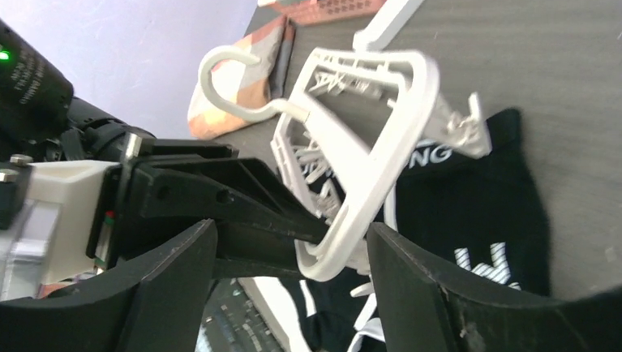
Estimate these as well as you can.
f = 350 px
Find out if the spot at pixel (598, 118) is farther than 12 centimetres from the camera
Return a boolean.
true

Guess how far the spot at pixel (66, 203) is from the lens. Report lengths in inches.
around 5.4 inches

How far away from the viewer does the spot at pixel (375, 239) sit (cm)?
around 13.8 centimetres

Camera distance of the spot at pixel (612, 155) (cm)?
around 22.6 centimetres

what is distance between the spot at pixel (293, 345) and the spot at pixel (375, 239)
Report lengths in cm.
around 27.2 centimetres

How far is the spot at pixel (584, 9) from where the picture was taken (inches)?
around 10.5 inches

